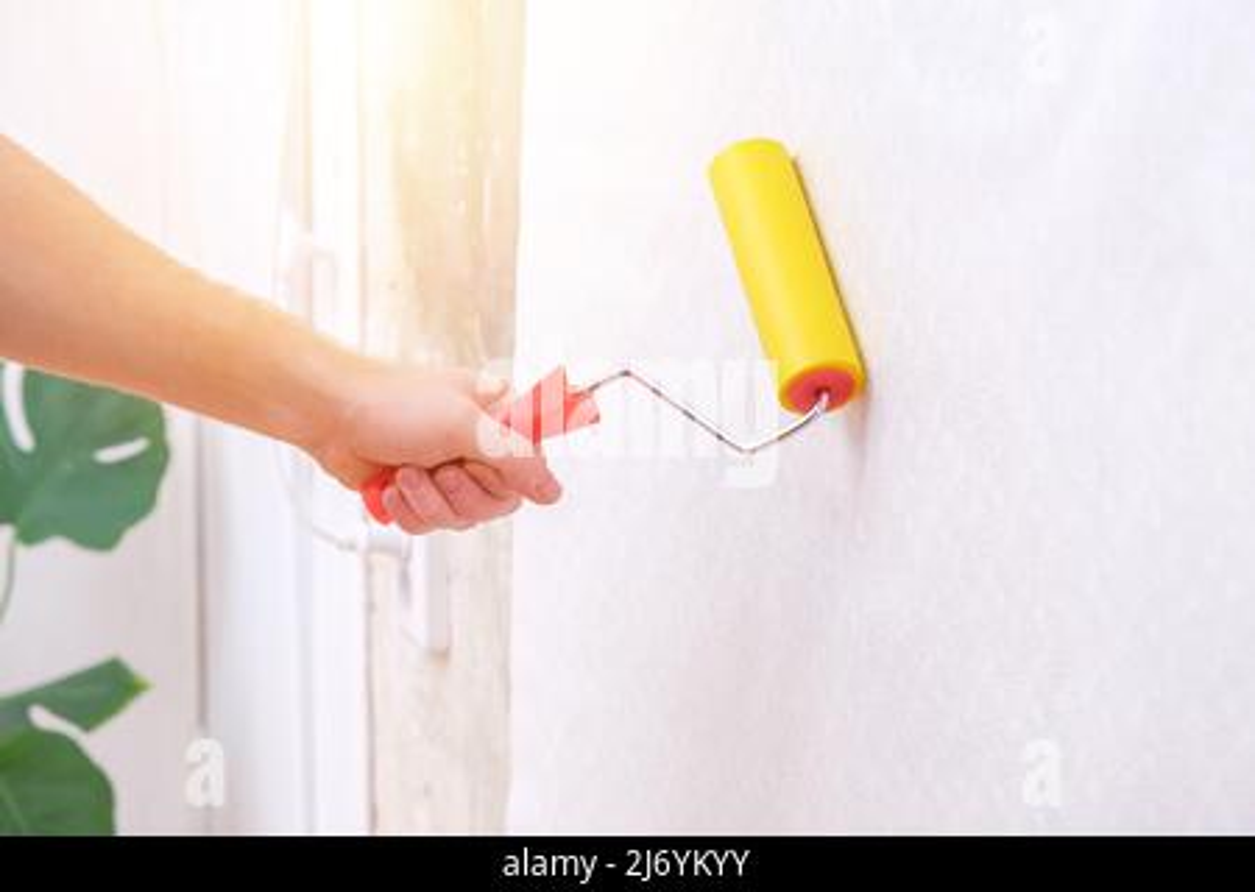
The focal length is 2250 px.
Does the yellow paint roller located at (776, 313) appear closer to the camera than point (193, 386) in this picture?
Yes.
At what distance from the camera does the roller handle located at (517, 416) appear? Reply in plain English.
The roller handle located at (517, 416) sits about 49.0 inches away.
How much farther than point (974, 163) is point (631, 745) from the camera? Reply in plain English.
Something like 14.7 inches.
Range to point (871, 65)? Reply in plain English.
I'd say 41.7 inches.
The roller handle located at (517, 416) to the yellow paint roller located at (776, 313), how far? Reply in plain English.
It comes to 8.3 inches.
